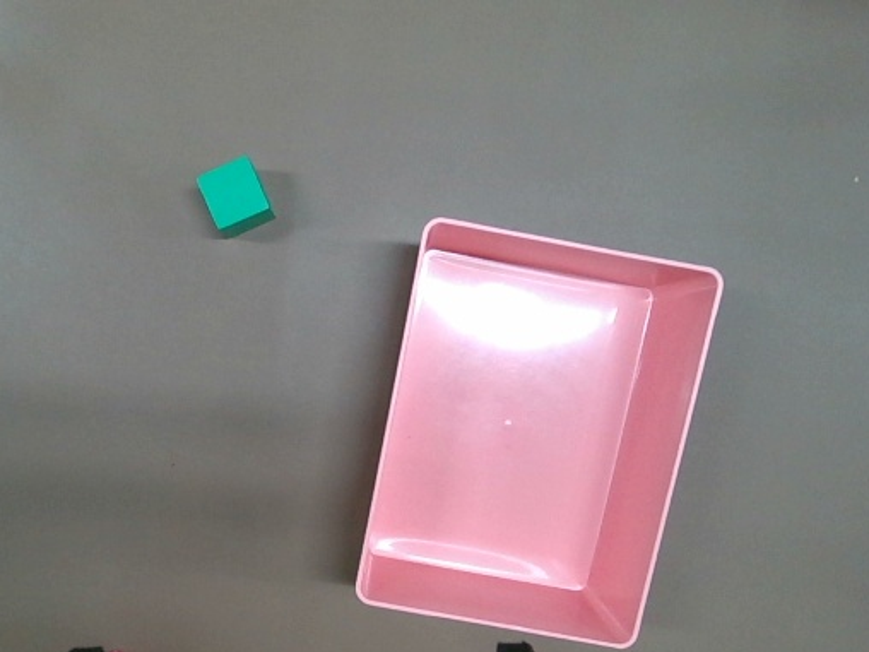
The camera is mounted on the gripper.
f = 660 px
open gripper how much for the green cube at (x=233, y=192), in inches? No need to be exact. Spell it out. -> two inches
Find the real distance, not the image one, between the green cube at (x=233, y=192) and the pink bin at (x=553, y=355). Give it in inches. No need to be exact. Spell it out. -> thirteen inches
